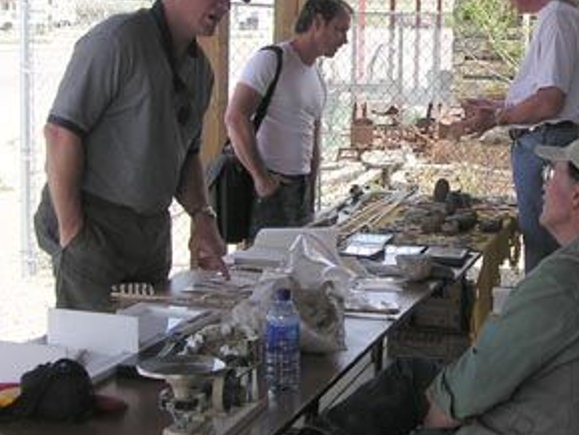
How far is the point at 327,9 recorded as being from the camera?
5157mm

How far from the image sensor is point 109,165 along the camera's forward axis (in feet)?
11.9

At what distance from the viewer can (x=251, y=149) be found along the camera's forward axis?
5101mm

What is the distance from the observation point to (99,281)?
11.9ft

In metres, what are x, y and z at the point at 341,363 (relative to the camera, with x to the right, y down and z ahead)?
(0.13, 0.37, 3.09)

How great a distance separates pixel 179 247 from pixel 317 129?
391cm

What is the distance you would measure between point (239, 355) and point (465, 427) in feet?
1.85

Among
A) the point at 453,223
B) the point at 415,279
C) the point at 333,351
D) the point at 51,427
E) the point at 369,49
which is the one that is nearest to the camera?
the point at 51,427

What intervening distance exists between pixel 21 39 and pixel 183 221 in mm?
2462

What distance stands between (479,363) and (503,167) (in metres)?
8.19

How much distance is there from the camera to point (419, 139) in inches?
426

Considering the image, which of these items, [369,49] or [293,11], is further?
[369,49]

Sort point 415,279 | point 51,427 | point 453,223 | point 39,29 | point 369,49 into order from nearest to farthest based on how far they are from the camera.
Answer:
point 51,427 → point 415,279 → point 453,223 → point 39,29 → point 369,49

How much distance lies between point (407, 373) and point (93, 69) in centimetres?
125

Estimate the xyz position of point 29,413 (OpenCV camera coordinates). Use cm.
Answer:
(-54, 40, 255)

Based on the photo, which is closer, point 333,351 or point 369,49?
point 333,351

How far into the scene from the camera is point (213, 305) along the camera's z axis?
11.3ft

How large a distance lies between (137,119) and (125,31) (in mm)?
262

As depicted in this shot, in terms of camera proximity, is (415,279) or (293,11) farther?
(293,11)

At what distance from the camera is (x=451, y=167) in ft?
34.6

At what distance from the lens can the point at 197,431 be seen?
7.65 feet

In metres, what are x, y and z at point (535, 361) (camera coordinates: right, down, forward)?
(0.55, 0.32, 2.69)

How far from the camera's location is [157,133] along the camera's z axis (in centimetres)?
361
